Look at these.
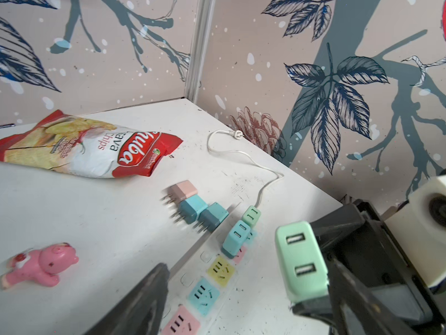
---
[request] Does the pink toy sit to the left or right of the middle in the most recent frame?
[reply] left
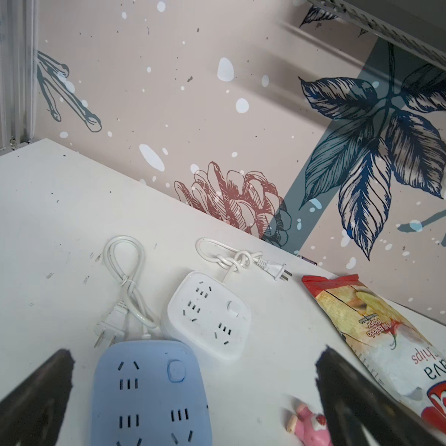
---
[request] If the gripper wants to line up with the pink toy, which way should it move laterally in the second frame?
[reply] right
